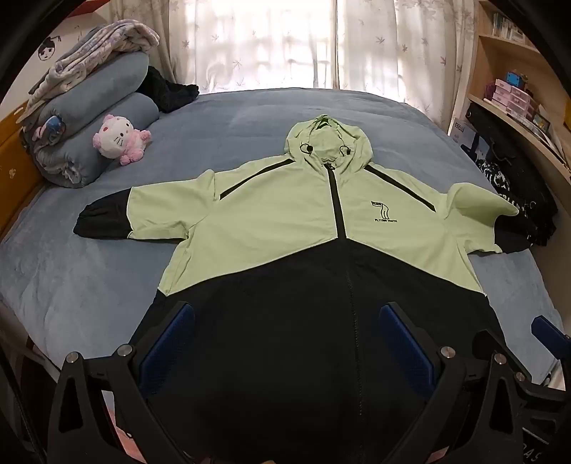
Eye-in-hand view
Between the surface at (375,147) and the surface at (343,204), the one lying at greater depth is the surface at (375,147).
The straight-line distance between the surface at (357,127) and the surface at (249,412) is 736 millimeters.
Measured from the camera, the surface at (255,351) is 230 millimeters away.
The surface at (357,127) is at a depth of 602 millimeters.
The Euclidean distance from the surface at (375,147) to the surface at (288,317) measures 562 millimeters.
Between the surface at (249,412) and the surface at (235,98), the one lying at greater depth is the surface at (235,98).
